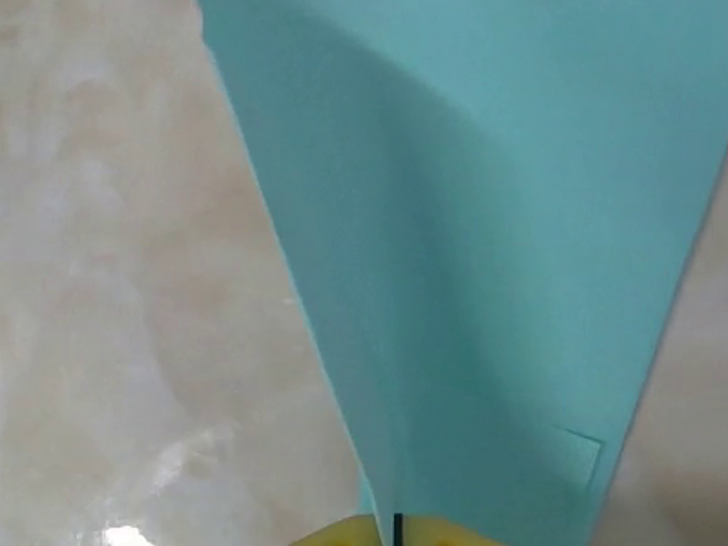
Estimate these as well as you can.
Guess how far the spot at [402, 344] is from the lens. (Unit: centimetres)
11.7 centimetres.
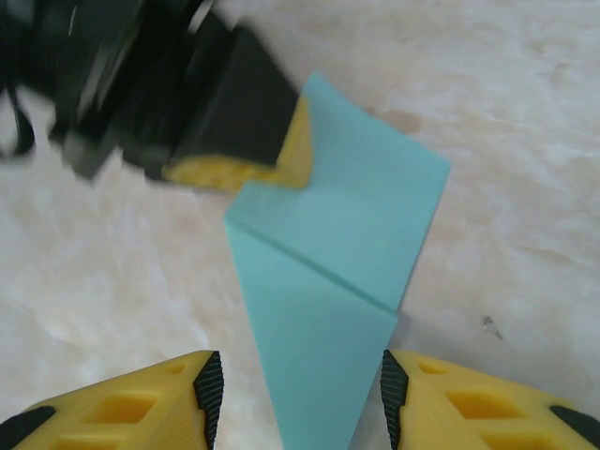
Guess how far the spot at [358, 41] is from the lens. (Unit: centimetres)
26.6 centimetres.
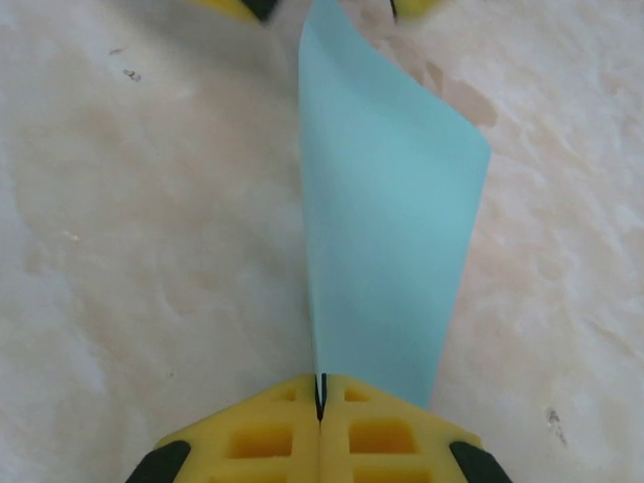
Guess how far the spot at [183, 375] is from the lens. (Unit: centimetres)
10.6 centimetres.
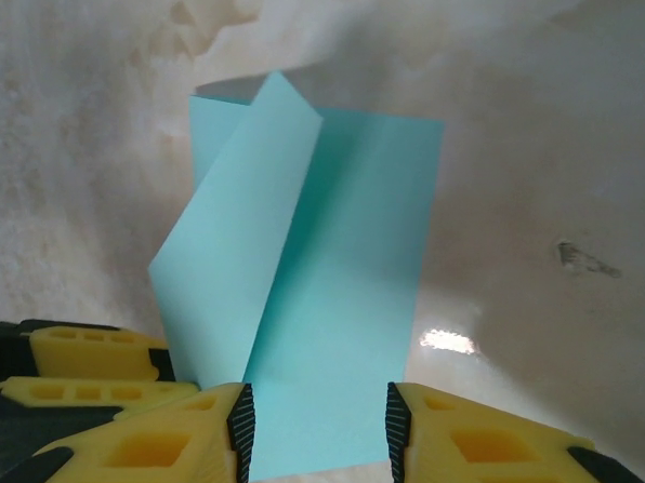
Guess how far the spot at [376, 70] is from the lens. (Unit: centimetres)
10.2 centimetres.
